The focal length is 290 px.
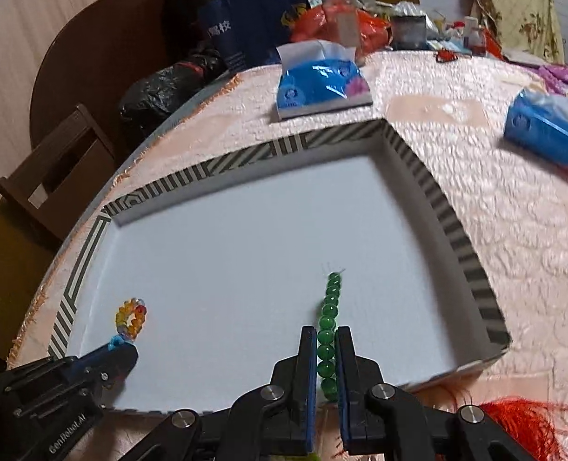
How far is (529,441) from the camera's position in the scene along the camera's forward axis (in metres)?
0.073

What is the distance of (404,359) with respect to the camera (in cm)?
13.5

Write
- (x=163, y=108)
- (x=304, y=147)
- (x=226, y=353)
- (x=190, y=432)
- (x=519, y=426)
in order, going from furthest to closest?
(x=163, y=108) → (x=304, y=147) → (x=226, y=353) → (x=519, y=426) → (x=190, y=432)

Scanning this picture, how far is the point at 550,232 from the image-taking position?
15.6cm

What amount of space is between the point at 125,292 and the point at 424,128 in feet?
1.179

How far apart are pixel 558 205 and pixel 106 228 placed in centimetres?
47.7

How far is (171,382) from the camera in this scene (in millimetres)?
165

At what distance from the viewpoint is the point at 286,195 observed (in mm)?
257

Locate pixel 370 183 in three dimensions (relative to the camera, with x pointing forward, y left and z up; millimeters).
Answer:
(239, -74, 41)

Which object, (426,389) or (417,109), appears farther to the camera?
(417,109)

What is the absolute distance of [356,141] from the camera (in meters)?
0.259

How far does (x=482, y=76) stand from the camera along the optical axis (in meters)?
0.398

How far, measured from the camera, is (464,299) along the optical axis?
135mm

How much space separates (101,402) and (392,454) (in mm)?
225

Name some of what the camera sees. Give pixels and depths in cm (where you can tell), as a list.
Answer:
- tray (446, 212): 15.7 cm
- green bead bracelet (329, 305)
- red tassel (530, 421): 8.1 cm

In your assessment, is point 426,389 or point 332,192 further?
point 332,192

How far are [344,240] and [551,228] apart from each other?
0.178 m

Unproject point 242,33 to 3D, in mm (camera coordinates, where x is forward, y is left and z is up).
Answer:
(651, 131, 543)
